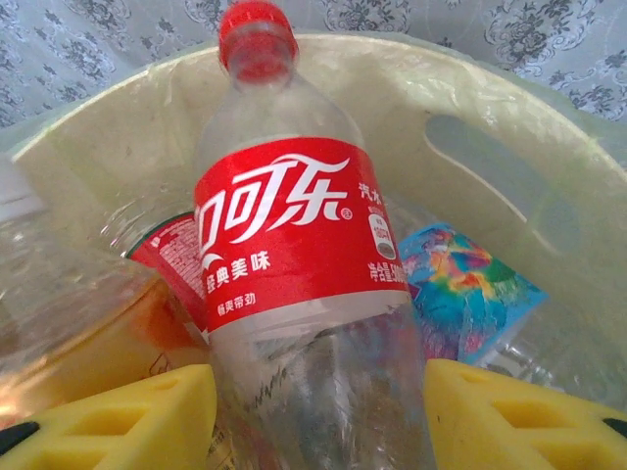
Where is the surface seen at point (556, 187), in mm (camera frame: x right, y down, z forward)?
(94, -19, 148)

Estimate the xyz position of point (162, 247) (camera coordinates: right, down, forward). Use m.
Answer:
(-0.071, 0.005, 0.176)

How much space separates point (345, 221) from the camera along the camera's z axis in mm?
113

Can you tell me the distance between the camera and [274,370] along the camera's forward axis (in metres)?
0.097

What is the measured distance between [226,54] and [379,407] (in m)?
0.134

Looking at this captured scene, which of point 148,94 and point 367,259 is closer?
point 367,259

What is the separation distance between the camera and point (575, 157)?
0.443 ft

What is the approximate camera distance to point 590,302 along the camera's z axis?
0.460ft

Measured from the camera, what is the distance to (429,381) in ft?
0.290

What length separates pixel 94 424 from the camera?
0.227ft

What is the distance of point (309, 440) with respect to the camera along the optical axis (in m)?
0.094

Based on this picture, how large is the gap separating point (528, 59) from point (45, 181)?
0.317 metres

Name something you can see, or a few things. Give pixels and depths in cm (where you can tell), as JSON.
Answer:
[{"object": "blue multicoloured label", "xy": [465, 284], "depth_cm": 13.4}, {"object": "bin", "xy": [470, 79], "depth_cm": 15.6}, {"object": "amber bottle", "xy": [89, 324]}, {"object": "clear cola bottle", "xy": [285, 225]}]

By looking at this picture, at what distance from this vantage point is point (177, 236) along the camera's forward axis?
0.179 meters

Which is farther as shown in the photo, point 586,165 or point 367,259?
point 586,165

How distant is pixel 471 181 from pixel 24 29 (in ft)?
1.442

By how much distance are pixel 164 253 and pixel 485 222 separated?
6.29 inches

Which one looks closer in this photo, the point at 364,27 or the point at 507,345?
the point at 507,345
